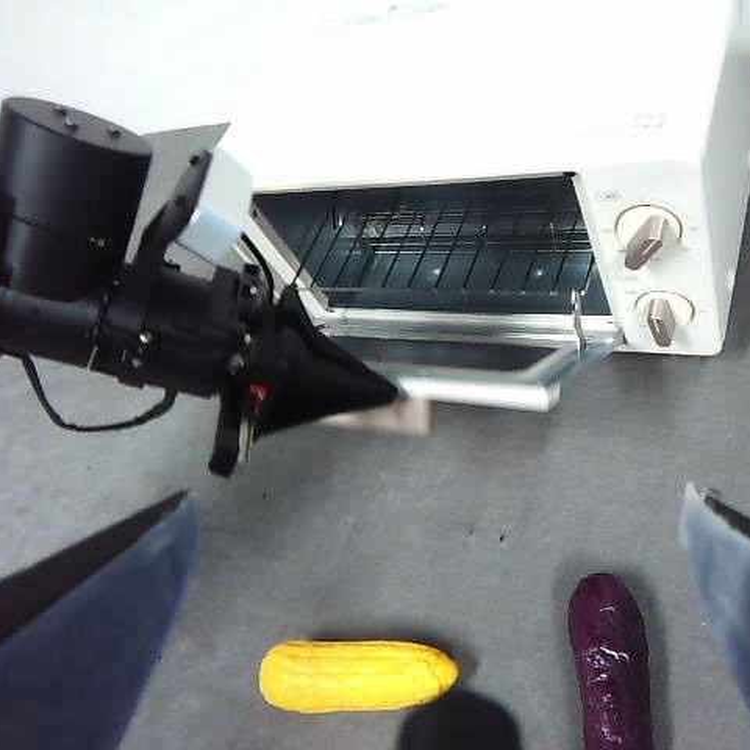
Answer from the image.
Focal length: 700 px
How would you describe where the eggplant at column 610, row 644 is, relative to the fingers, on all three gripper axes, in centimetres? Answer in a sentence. Getting the fingertips onto the eggplant at column 610, row 644 requires moving 9.0 cm to the right, 21.1 cm down and 19.7 cm forward.
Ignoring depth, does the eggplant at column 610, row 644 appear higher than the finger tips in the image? Nope.
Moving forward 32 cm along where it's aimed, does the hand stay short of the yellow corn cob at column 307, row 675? nope
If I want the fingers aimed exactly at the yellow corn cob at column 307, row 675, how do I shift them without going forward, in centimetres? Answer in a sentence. Pointing the fingers straight at the yellow corn cob at column 307, row 675 calls for a shift of 8.9 cm to the left and 26.6 cm down.
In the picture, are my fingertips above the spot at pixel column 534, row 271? Nope.
